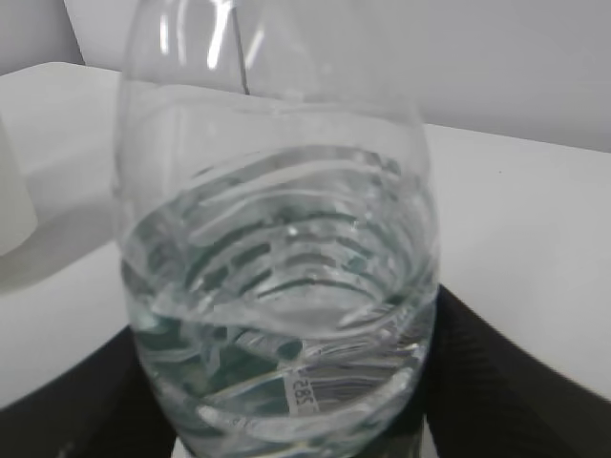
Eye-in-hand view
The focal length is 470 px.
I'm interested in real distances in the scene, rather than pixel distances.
the spot at pixel 140,402 / the spot at pixel 143,383 distance: 0.3 cm
the spot at pixel 27,301 → the spot at pixel 518,35 length: 36.6 cm
viewer distance to the spot at pixel 456,154: 33.6 cm
distance from camera to the spot at pixel 140,402: 8.2 cm
